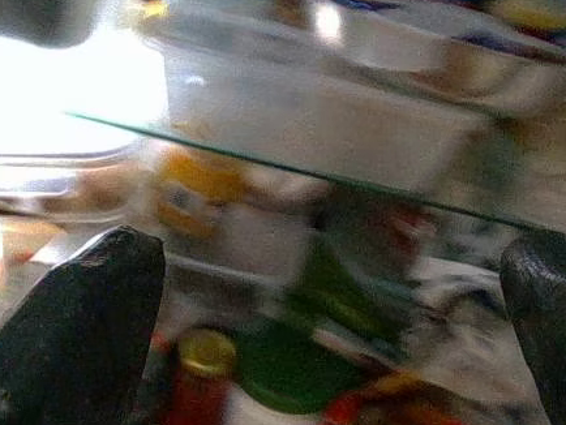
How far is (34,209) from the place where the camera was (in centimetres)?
35.1

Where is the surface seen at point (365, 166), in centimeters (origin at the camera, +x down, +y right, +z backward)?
(-2.3, 4.0, -25.7)

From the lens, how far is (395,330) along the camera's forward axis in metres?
0.405

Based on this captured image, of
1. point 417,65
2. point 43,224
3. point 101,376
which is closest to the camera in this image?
point 101,376

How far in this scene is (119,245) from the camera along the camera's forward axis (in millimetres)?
86

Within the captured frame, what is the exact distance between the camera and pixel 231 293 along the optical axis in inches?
15.51

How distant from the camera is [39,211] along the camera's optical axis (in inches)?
13.93

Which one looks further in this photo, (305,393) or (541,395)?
(305,393)

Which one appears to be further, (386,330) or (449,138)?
(386,330)

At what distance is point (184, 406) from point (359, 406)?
0.422 feet

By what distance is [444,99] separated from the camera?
0.231 meters

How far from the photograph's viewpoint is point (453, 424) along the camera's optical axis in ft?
1.204

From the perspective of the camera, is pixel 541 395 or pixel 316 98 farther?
pixel 316 98

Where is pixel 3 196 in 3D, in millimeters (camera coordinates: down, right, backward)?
(-10, -180, -341)

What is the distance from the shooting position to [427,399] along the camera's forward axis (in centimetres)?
38.2

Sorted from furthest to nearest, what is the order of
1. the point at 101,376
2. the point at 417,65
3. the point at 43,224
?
the point at 43,224 → the point at 417,65 → the point at 101,376

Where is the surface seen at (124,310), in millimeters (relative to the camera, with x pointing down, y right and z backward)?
(15, -24, -81)

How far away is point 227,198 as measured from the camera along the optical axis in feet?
1.361

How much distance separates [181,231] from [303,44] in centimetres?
19.9

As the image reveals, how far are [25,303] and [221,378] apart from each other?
1.076ft

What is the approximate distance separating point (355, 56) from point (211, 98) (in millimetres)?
68

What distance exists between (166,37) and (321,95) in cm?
7.6

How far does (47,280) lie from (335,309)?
339 millimetres
